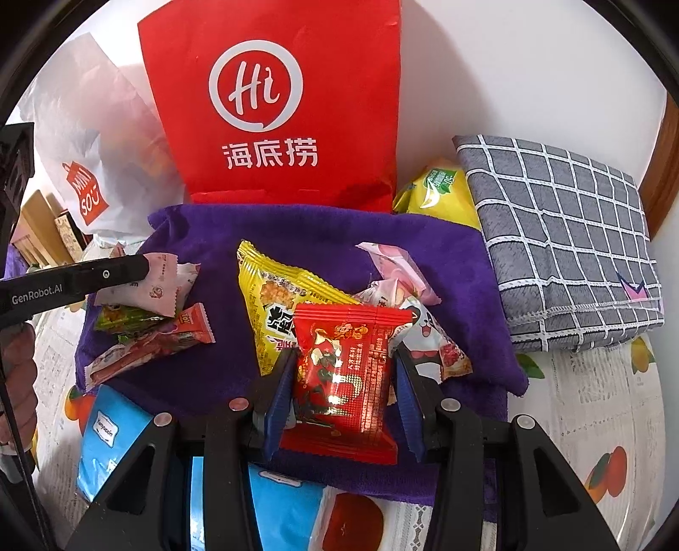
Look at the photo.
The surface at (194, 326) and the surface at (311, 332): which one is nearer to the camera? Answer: surface at (311, 332)
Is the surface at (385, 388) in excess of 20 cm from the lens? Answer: no
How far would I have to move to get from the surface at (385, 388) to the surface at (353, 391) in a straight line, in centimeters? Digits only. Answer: 1.3
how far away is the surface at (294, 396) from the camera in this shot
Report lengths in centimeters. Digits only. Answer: 9.9
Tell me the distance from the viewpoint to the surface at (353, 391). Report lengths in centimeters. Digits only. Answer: 9.6
